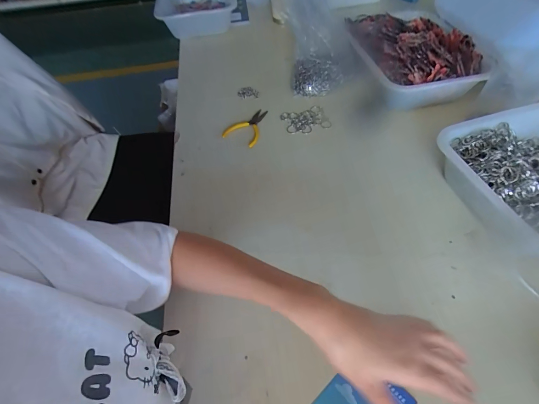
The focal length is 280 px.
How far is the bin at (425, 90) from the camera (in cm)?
63.2
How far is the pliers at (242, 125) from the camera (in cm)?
61.3
